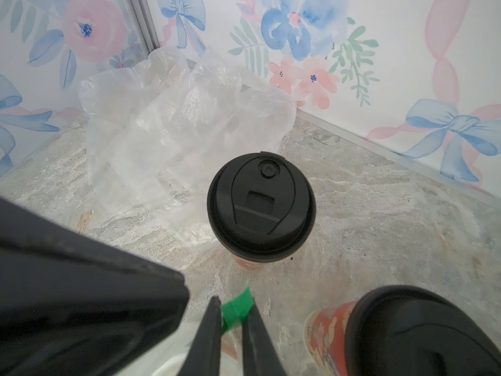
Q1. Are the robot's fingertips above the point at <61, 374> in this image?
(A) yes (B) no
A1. A

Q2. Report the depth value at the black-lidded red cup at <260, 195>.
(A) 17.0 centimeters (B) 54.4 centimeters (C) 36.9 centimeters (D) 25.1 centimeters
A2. A

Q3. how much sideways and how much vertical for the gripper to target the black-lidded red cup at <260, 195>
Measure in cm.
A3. right by 1.8 centimeters, up by 0.7 centimeters

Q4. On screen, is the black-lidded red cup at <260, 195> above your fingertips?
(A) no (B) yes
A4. B

